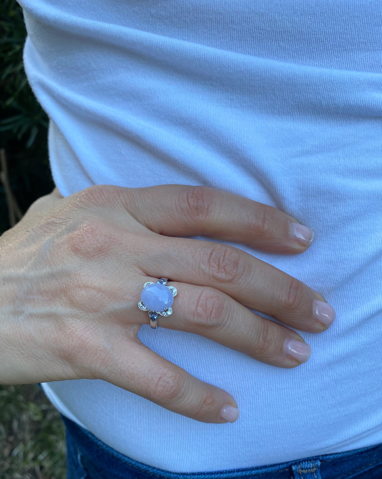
Seen from the camera, the ring lies at a depth of 8.0 in.
The depth of the lavender jadeite stone at pixel (157, 297) is 8.0 in.
Taking depth into account, the ring at pixel (157, 299) and the spot at (255, 400) are 2.4 in apart.
The straight-line distance between the lavender jadeite stone at pixel (157, 297) and the spot at (233, 95) is 3.4 in.
The spot at (233, 95) lies at roughly 8.3 in from the camera.
